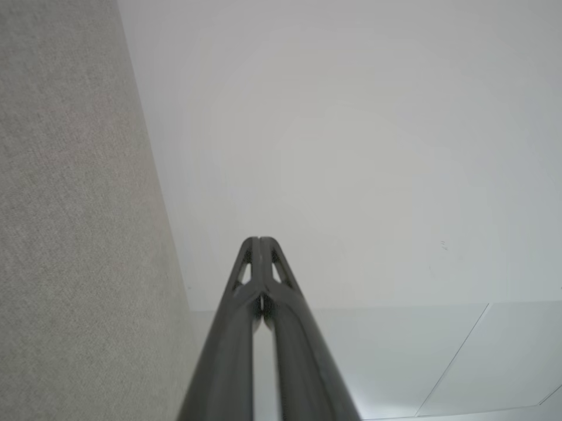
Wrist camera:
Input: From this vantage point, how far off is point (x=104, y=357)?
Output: approx. 9.7 inches
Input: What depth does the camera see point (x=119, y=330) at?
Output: approx. 10.7 inches
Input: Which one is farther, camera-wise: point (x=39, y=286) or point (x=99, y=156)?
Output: point (x=99, y=156)
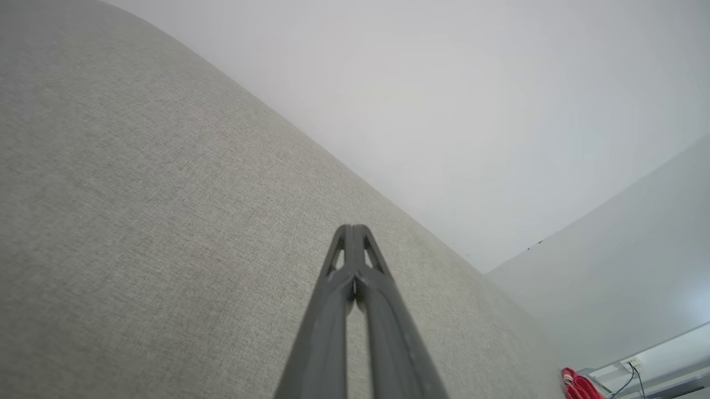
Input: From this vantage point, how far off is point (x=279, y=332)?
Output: approx. 7.6 inches
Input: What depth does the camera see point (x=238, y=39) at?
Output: approx. 20.1 inches
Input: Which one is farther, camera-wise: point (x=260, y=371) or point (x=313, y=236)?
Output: point (x=313, y=236)
